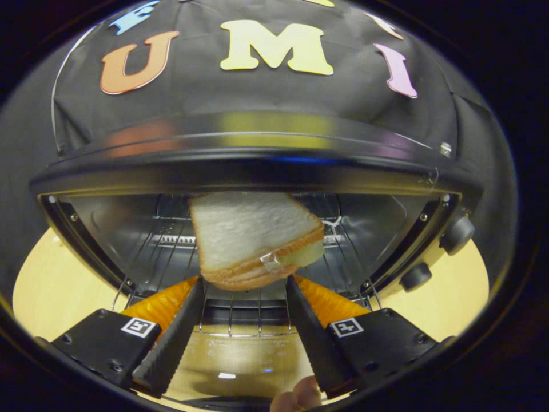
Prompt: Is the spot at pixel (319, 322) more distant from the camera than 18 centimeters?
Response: No

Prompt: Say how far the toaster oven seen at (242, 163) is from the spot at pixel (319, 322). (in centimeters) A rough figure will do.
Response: 10 centimeters

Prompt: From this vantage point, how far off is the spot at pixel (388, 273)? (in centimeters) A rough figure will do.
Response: 13 centimeters

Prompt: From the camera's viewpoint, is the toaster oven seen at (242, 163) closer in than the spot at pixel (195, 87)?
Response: Yes

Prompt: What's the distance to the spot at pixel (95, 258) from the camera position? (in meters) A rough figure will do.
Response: 0.09 meters

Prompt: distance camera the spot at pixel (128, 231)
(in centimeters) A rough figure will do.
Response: 14 centimeters

